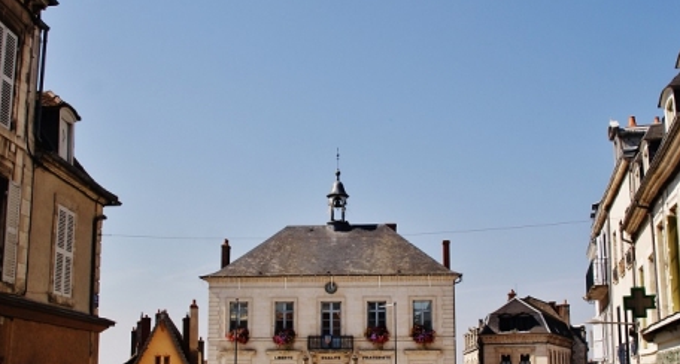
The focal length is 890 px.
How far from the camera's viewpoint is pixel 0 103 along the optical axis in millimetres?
15052

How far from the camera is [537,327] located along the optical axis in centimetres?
6009

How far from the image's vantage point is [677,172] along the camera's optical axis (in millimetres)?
16666

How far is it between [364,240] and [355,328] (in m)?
5.61

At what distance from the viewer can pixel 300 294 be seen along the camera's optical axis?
160ft

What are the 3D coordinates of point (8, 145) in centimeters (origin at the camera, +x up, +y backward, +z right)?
(62, -1525, -564)

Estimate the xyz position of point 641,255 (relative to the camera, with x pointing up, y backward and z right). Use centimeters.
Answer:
(-183, -2202, 749)

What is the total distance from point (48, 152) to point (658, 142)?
13253 mm

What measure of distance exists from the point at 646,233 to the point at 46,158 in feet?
44.8

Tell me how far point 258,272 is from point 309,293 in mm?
3055

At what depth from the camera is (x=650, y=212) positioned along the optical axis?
794 inches

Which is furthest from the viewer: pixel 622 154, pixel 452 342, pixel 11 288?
pixel 452 342

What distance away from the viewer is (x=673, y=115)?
60.4ft

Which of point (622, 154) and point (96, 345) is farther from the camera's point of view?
point (622, 154)

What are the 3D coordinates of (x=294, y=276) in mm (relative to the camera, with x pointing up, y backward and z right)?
(-5198, -48843, -2490)

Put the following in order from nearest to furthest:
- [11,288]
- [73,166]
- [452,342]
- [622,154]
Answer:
[11,288] → [73,166] → [622,154] → [452,342]

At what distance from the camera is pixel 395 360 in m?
47.5

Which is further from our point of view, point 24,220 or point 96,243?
point 96,243

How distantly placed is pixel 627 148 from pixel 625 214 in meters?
4.47

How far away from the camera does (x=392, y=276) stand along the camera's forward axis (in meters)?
48.4

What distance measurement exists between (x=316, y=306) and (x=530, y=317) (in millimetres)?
19279

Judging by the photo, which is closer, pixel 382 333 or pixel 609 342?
pixel 609 342

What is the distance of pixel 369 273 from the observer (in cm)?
4856
